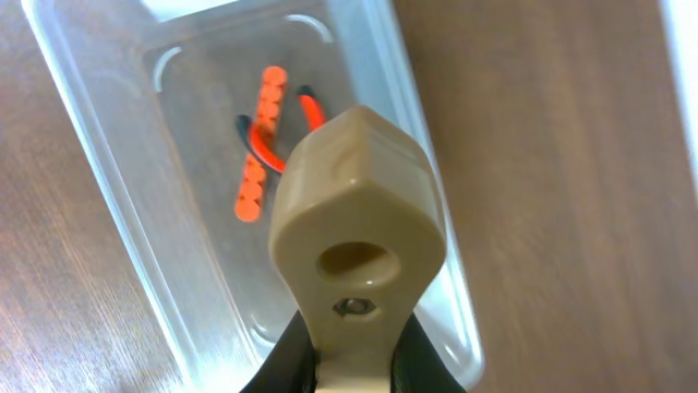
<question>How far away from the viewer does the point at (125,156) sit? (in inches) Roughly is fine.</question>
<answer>It's 11 in away.</answer>
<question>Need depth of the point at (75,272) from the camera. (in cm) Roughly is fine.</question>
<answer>Maybe 29 cm.</answer>
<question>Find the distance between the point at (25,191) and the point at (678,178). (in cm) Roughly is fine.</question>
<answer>Estimated: 62 cm.</answer>
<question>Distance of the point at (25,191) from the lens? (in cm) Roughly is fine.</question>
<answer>I'd estimate 28 cm.</answer>
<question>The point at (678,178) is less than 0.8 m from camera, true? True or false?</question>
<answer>True.</answer>
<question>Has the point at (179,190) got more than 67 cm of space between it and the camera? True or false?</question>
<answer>False.</answer>
